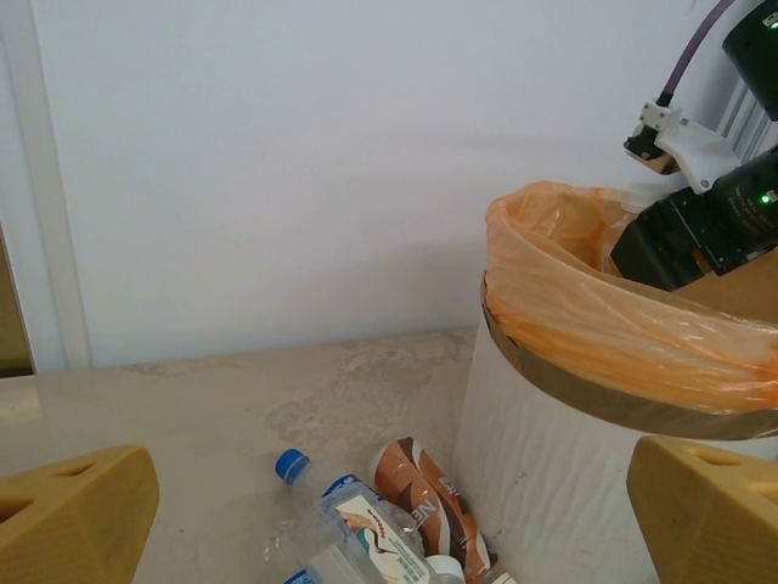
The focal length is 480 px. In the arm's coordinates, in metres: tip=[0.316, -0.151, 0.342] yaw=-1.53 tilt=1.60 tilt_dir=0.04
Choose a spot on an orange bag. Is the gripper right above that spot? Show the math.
Orange bag: pixel (630, 337)
Where the gripper would land: below the image
Gap right in the image ≈ 0.150 m
Gap up in the image ≈ 0.168 m
Image right, in the arm's axes = (cos(yaw), sin(yaw)) = (cos(-1.53), sin(-1.53)) = (0.041, -0.999)
Image up, in the arm's axes = (-sin(yaw), cos(yaw)) = (0.999, 0.041)
Move = gap right · image right + gap up · image up = 0.150 · (0.041, -0.999) + 0.168 · (0.999, 0.041) = (0.174, -0.143) m
New position = tip + move = (0.316, -0.151) + (0.174, -0.143) = (0.490, -0.294) m
Length of the move = √(0.174² + (-0.143)²) = 0.225 m
Lined up (within 0.02 m)? 0.225 ≥ 0.02, so no
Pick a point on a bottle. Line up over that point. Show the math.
Bottle: pixel (406, 475)
Where the gripper would land: below the image
Gap right in the image ≈ 0.057 m
Gap up in the image ≈ 0.255 m
Image right, in the arm's axes = (cos(yaw), sin(yaw)) = (cos(-1.53), sin(-1.53)) = (0.041, -0.999)
Image up, in the arm's axes = (-sin(yaw), cos(yaw)) = (0.999, 0.041)
Move = gap right · image right + gap up · image up = 0.057 · (0.041, -0.999) + 0.255 · (0.999, 0.041) = (0.257, -0.046) m
New position = tip + move = (0.316, -0.151) + (0.257, -0.046) = (0.573, -0.197) m
Length of the move = √(0.257² + (-0.046)²) = 0.261 m
Lined up already (within 0.02 m)? 0.261 ≥ 0.02, so no
